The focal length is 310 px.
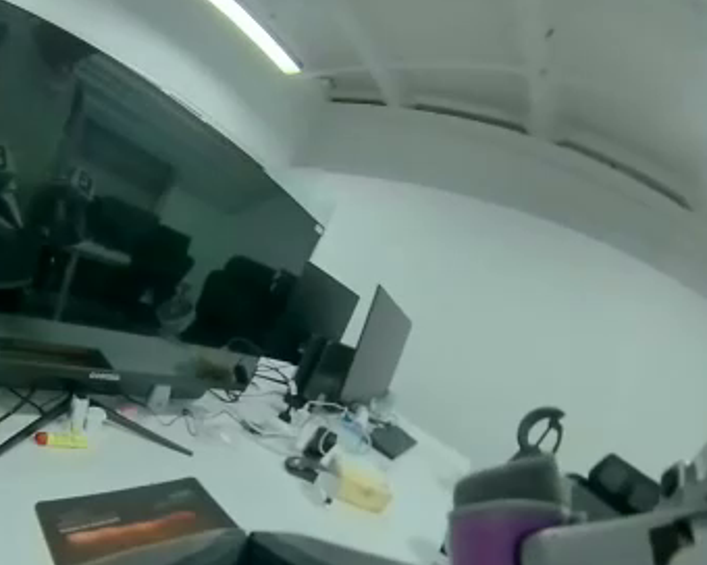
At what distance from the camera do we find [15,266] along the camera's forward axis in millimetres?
206

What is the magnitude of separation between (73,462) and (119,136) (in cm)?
40.6

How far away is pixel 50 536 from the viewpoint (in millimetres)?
131

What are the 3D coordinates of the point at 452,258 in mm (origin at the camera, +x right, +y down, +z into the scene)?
(859, -222, 2930)

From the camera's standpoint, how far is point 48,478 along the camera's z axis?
0.191 m

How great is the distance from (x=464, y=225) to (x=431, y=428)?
5.879ft

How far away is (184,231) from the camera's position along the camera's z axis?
0.381 metres

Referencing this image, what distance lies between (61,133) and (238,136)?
3464 millimetres

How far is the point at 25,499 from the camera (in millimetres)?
147

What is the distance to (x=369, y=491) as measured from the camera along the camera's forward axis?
0.533 metres

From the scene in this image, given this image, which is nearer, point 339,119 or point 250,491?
point 250,491

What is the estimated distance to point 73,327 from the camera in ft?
0.889

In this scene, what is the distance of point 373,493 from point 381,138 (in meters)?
3.791

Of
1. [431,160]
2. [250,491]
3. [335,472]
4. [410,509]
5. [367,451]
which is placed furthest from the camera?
[431,160]

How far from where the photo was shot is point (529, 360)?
7.978ft

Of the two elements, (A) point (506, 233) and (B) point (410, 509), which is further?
(A) point (506, 233)

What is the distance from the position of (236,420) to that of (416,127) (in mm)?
3777

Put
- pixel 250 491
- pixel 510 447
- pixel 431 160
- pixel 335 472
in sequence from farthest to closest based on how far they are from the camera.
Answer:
pixel 431 160 → pixel 510 447 → pixel 335 472 → pixel 250 491

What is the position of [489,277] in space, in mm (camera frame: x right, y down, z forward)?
(1141, -75, 2778)

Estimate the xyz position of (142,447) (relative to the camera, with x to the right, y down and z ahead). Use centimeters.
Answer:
(-31.4, 24.4, 35.5)

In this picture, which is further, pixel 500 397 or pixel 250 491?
pixel 500 397

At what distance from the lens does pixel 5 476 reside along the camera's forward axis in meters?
0.151

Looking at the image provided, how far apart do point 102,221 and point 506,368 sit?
8.906 ft
